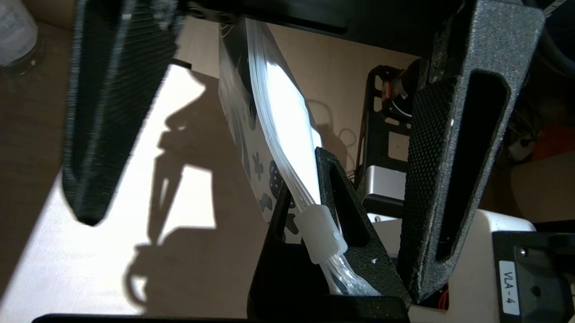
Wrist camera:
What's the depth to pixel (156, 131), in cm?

27.5 cm

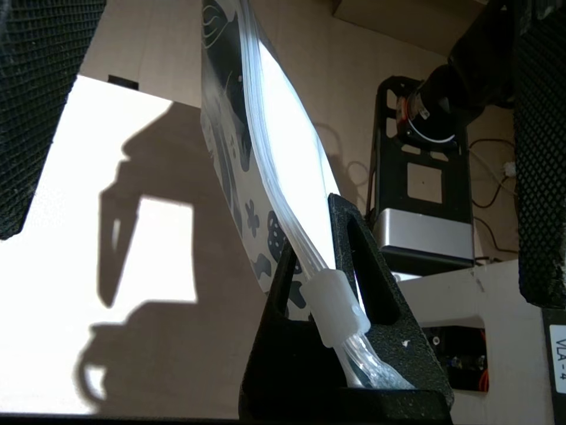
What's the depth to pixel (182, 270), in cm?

27.0 cm

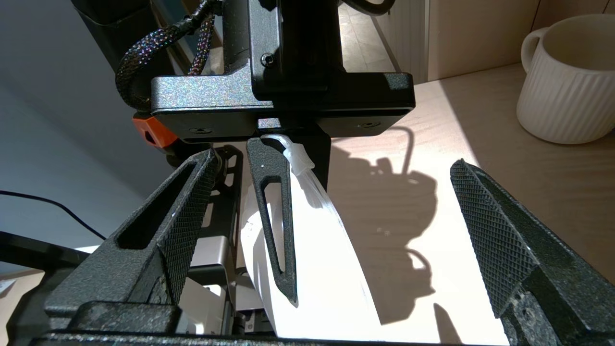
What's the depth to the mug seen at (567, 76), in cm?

28.1 cm

